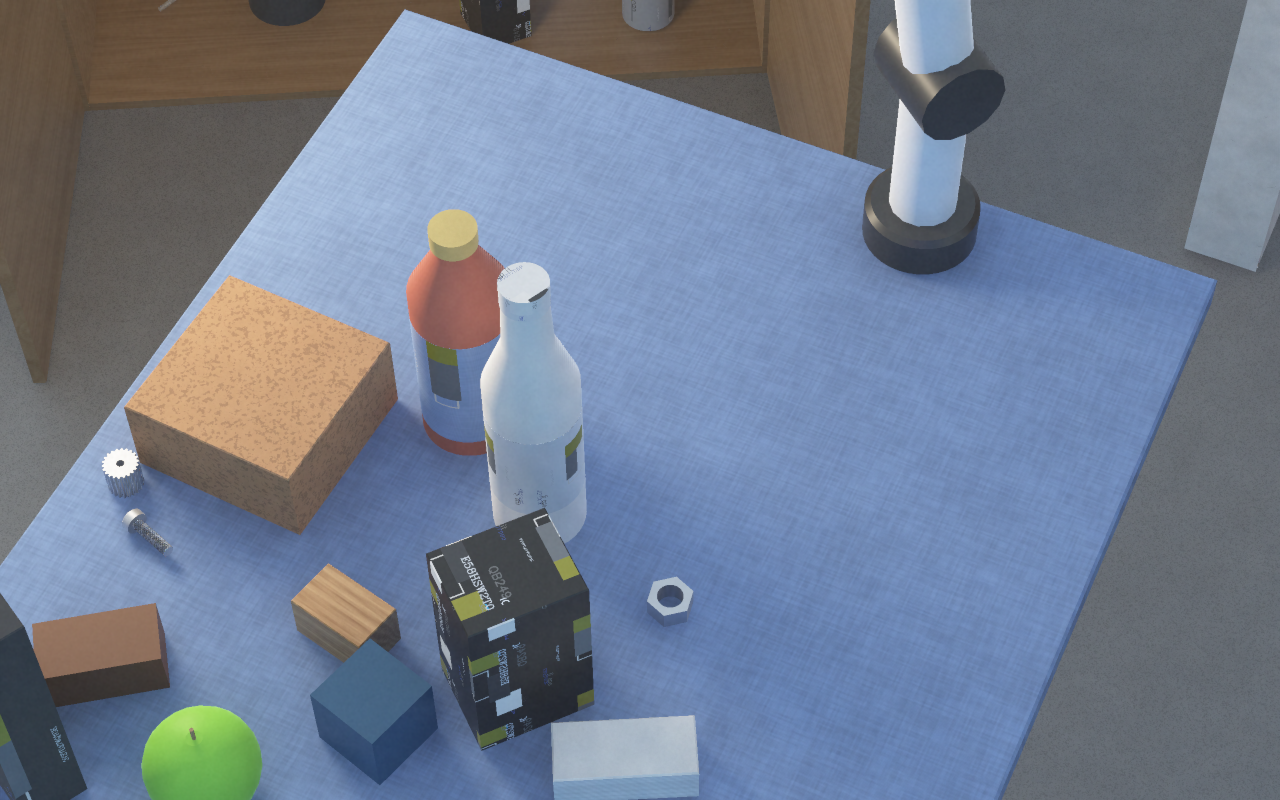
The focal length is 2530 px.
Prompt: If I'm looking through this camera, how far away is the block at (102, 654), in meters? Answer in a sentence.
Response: The camera sees the block at (102, 654) at a depth of 1.52 metres.

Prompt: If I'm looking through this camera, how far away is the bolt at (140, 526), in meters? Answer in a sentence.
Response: The camera sees the bolt at (140, 526) at a depth of 1.60 metres.

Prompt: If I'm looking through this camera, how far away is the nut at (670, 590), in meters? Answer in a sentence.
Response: The camera sees the nut at (670, 590) at a depth of 1.58 metres.

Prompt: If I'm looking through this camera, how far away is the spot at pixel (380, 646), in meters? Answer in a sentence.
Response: The camera sees the spot at pixel (380, 646) at a depth of 1.50 metres.

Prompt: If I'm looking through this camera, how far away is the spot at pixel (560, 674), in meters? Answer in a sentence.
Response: The camera sees the spot at pixel (560, 674) at a depth of 1.49 metres.

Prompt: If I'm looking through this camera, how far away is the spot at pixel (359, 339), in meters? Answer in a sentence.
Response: The camera sees the spot at pixel (359, 339) at a depth of 1.63 metres.

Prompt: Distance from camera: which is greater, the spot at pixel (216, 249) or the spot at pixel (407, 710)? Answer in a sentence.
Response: Ranking the spot at pixel (216, 249) and the spot at pixel (407, 710) by depth, the farther comes out as the spot at pixel (216, 249).

